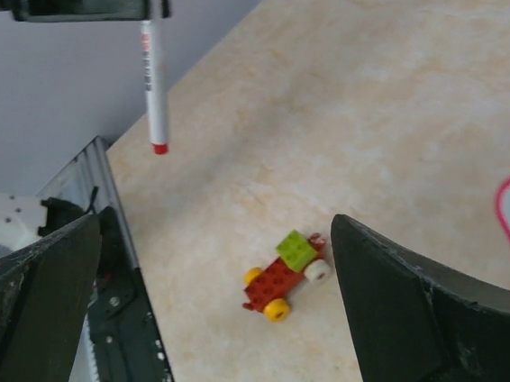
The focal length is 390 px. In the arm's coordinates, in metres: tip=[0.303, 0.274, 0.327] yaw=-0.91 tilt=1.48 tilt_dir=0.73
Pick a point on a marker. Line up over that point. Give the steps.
Marker: pixel (156, 97)
Going straight down, the gripper lands at: (394, 343)
Gap right in the picture ≈ -0.038 m
Gap up in the picture ≈ 0.081 m
Picture right, in the arm's axes = (cos(yaw), sin(yaw)) = (cos(-0.91), sin(-0.91)) = (0.614, -0.790)
Picture up, in the arm's axes = (-sin(yaw), cos(yaw)) = (0.790, 0.614)
Move = gap right × picture right + gap up × picture up = -0.038 × (0.614, -0.790) + 0.081 × (0.790, 0.614) = (0.041, 0.080) m
New position = tip + move = (0.303, 0.274) + (0.041, 0.080) = (0.344, 0.354) m
Distance to move = √(0.041² + 0.080²) = 0.090 m
Lined up before moving (within 0.02 m)? 0.090 ≥ 0.02, so no
